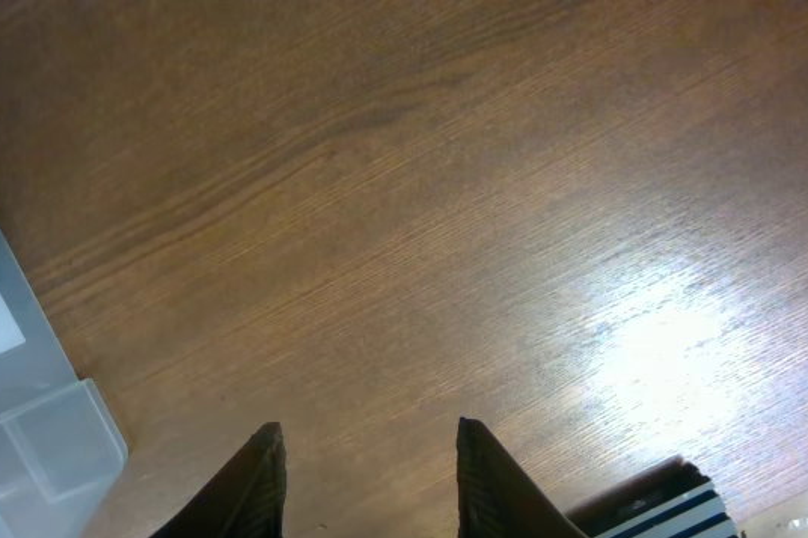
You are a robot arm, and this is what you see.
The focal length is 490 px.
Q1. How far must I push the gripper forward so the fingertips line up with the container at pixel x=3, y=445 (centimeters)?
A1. 19.4cm

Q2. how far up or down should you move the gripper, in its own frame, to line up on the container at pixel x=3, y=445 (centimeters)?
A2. 19.1cm down

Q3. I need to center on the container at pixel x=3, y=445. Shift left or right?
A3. Left

